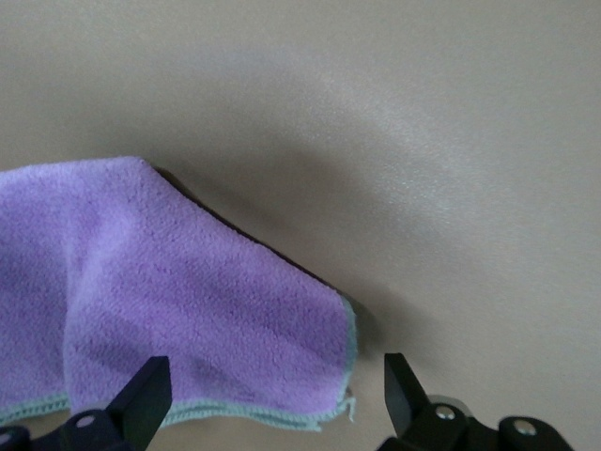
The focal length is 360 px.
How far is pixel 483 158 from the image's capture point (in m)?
0.15

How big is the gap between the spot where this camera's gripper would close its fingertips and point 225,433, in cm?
5.9

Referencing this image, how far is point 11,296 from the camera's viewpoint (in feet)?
0.54

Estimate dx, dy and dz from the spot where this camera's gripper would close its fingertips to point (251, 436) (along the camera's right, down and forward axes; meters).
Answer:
(-0.016, 0.048, 0.021)

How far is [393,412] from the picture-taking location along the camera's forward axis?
0.13 m

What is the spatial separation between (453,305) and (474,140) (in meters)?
0.07

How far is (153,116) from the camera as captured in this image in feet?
0.52

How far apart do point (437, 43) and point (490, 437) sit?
14.2 centimetres

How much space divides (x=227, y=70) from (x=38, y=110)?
0.286ft

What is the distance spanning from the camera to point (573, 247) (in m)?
0.16

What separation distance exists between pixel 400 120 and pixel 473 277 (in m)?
0.08

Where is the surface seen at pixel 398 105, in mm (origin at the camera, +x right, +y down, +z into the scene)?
(40, -51, 153)

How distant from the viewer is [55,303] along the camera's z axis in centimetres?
16.7

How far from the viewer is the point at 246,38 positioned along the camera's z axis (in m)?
0.15

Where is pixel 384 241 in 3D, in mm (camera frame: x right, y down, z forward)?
(37, 6, 163)

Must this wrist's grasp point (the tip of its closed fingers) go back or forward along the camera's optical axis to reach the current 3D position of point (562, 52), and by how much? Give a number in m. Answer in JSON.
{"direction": "back", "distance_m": 0.018}

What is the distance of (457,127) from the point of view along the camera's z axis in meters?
0.15

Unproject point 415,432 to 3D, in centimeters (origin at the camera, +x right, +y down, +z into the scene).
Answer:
(2.9, 5.4, 9.4)

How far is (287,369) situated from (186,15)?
0.16 metres

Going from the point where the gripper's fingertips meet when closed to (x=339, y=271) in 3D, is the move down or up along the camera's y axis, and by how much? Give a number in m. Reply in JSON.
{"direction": "up", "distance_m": 0.039}

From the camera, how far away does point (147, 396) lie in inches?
5.00

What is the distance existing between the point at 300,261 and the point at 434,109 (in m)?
0.09
